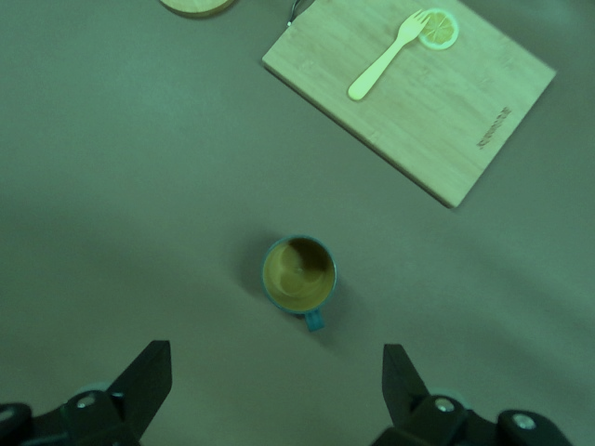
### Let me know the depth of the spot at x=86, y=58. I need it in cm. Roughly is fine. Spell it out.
Forty-nine centimetres.

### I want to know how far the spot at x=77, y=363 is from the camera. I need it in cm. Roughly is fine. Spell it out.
Forty-six centimetres.

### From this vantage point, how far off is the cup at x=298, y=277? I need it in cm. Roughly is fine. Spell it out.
Forty-eight centimetres.

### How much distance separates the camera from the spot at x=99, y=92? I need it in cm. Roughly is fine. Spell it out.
Forty-nine centimetres.

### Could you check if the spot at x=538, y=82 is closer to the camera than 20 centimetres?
No.

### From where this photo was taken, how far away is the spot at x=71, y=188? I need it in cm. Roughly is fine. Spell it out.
Forty-eight centimetres.

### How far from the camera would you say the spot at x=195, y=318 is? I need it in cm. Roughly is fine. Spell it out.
Forty-seven centimetres.

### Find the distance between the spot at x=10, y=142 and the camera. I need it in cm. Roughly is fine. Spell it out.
Forty-eight centimetres.

